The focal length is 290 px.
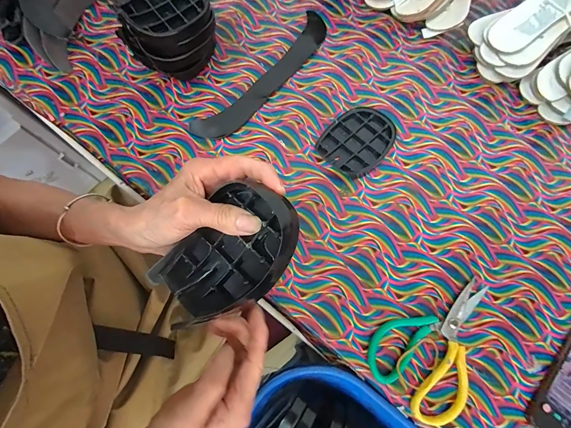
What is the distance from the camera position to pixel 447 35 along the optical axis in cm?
52.3

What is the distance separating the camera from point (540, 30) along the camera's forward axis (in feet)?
1.521

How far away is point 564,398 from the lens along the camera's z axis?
37.8cm

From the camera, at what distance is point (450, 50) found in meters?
0.517

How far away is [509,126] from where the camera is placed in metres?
0.485

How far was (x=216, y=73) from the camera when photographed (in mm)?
464

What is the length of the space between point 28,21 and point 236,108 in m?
0.326

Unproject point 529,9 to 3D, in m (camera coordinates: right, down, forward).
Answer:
(0.361, -0.303, 0.469)

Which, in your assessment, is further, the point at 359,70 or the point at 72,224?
the point at 359,70

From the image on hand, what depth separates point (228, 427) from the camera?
22.9 centimetres

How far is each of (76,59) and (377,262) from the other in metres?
0.549

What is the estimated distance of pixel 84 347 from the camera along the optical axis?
28.0 centimetres

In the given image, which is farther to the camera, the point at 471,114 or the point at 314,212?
the point at 471,114

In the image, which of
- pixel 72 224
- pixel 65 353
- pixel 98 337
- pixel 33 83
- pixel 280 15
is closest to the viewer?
pixel 65 353

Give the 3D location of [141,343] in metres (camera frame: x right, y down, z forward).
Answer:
(-0.189, 0.171, 0.372)

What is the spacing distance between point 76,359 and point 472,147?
22.60 inches

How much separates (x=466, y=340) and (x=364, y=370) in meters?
0.140

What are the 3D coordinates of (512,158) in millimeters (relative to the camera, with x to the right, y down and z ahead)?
(340, -83, 469)

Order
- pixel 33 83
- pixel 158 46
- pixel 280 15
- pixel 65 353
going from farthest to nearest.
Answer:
pixel 280 15
pixel 33 83
pixel 158 46
pixel 65 353

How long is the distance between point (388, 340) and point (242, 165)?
0.297 metres

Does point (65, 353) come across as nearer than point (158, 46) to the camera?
Yes

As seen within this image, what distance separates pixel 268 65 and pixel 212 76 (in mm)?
91

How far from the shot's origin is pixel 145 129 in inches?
16.92
